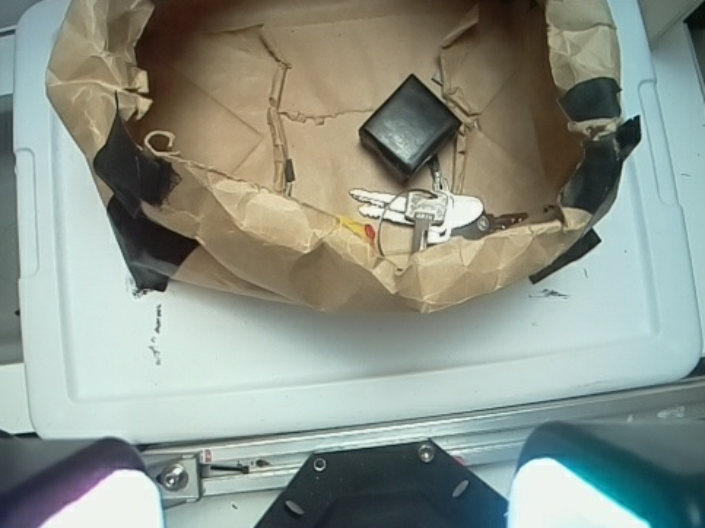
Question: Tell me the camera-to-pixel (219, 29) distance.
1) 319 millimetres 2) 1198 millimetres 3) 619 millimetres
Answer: 1)

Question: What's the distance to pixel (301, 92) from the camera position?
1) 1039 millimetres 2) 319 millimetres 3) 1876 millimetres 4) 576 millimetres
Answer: 2)

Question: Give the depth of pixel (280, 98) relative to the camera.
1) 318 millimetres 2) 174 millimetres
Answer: 1)

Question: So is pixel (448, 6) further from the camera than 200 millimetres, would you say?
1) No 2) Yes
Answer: 2)

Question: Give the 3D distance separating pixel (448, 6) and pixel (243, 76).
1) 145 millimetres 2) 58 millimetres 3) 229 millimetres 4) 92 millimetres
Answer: 1)

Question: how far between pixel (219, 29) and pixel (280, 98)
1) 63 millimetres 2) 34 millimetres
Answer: 1)

